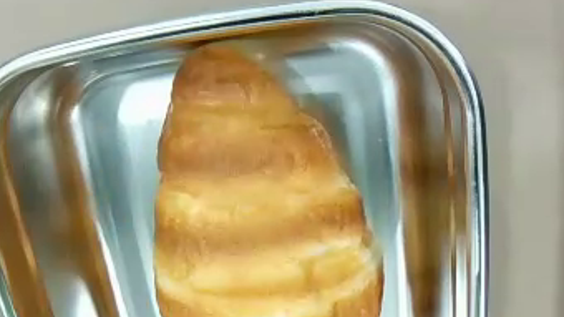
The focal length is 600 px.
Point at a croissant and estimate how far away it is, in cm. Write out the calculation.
Location: (266, 266)
Opposite edges: (155, 259), (379, 259)
Apparent size = 379 - 155 = 224 px
True size ~ 6.3 cm
Distance = focal length * true size / apparent size = 600 * 6.3 / 224 = 16.9 cm
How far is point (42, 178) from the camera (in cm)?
17.4
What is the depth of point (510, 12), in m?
0.168
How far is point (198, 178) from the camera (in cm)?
15.6
